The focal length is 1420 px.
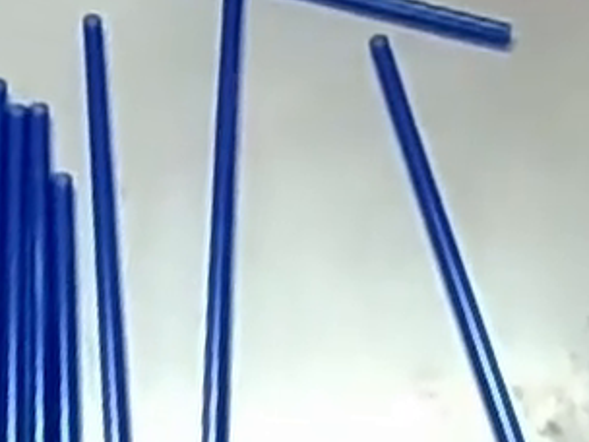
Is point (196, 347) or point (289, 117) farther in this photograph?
point (289, 117)

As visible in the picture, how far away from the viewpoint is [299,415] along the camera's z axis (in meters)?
0.480

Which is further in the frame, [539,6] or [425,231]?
[539,6]

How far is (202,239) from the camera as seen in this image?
52.8 cm

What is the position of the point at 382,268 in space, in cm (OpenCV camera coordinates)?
(3.2, 1.7, 51.3)

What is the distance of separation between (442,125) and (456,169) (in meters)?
0.021

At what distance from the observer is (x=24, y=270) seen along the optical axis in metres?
0.524

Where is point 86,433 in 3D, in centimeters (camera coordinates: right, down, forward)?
(-7.1, 7.2, 48.0)

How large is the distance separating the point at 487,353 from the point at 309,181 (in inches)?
4.09

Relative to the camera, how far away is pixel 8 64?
0.595 metres

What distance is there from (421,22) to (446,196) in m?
0.093

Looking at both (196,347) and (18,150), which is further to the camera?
(18,150)

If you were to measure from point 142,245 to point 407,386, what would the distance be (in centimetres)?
11.7

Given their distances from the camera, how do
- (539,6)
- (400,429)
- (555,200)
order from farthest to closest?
(539,6)
(555,200)
(400,429)

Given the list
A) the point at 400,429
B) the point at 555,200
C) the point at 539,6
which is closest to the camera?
the point at 400,429

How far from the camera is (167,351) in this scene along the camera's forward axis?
0.499 meters

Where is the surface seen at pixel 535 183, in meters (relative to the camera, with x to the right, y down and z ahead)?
(0.091, -0.014, 0.537)

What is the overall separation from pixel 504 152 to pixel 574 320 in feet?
0.260

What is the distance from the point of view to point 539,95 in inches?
22.07

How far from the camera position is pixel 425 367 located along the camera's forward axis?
1.588 feet

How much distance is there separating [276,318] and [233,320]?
15 millimetres

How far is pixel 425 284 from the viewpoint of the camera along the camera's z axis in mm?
504

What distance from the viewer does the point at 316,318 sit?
504 millimetres
